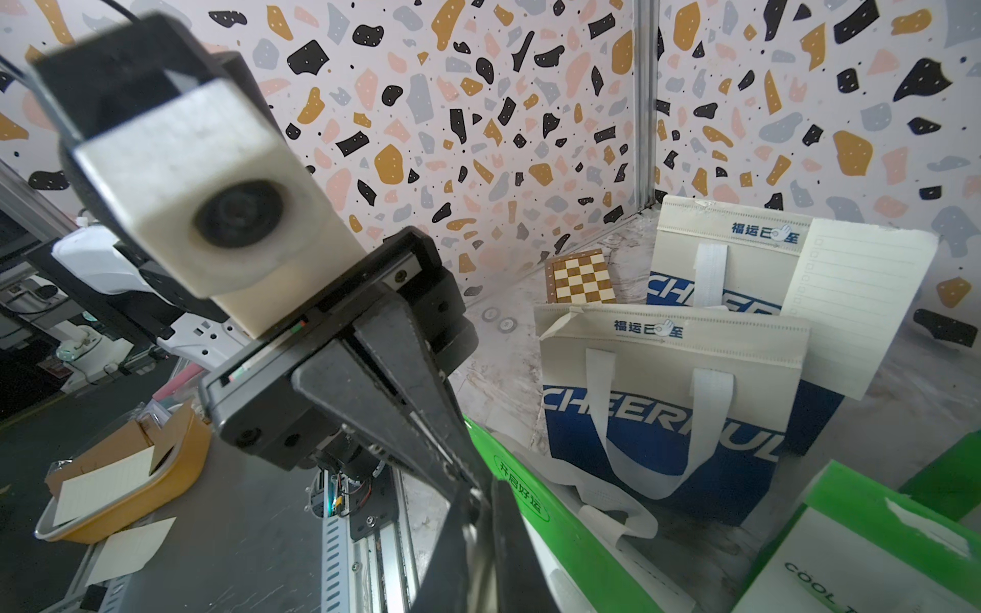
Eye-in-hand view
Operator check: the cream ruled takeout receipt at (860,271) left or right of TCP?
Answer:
Right
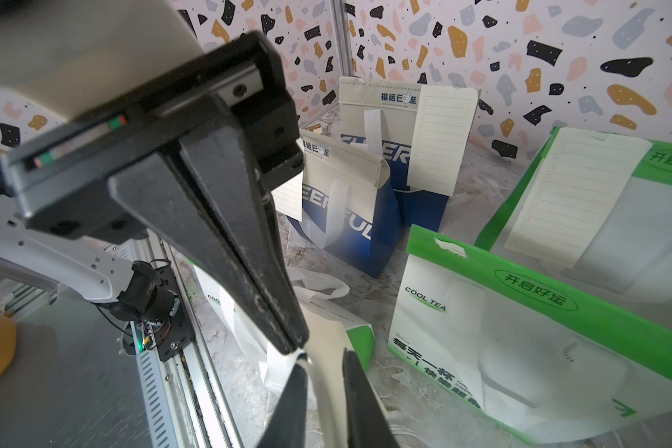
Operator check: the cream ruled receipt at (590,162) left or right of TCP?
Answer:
Right
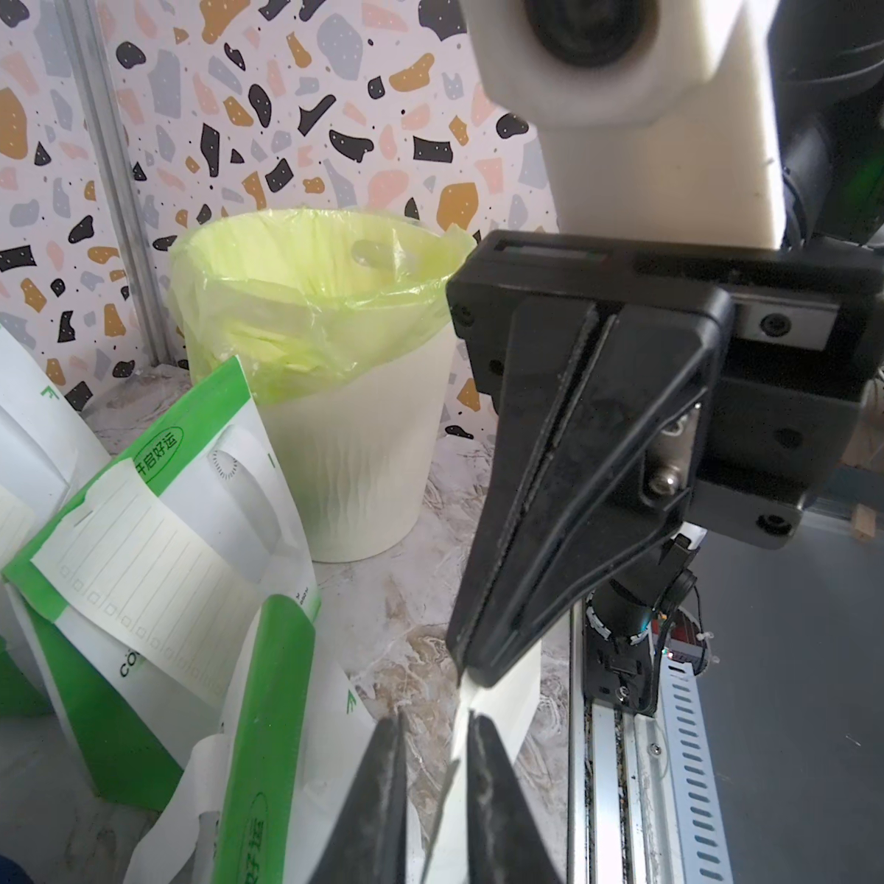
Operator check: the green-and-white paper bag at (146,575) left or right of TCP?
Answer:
Left
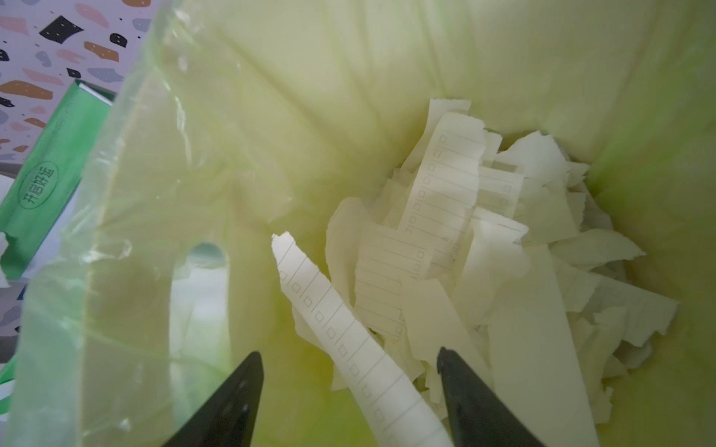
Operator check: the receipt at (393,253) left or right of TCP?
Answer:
Right
